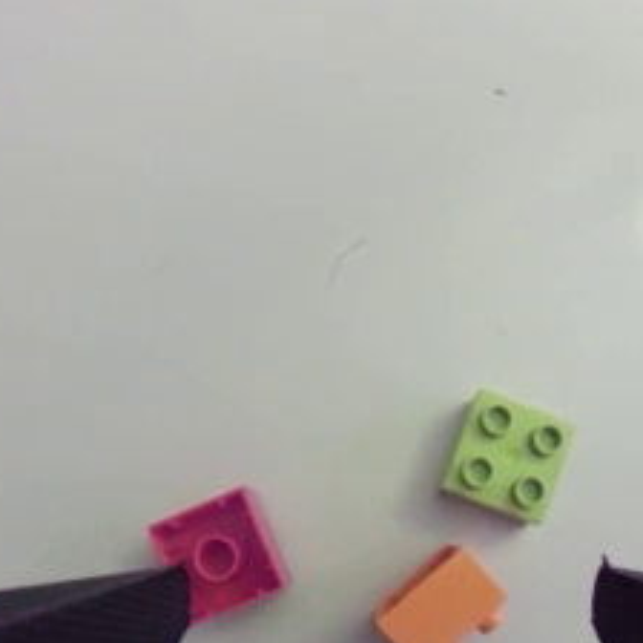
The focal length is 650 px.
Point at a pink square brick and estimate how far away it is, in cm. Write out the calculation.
Position in the image: (216, 546)
Edge pixels: (196, 507), (240, 610)
Span in pixels = √((240 - 196)² + (610 - 507)²) = 112 px
Actual span ≈ 3.2 cm
Distance from the camera = focal length × actual span / span in pixels = 650 × 3.2 / 112 = 18.6 cm
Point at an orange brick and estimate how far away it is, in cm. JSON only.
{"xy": [440, 607], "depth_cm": 16.7}
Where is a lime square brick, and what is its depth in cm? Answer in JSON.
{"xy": [509, 454], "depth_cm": 18.5}
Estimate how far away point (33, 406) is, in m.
0.205
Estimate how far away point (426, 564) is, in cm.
19.7
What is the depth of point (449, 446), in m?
0.205
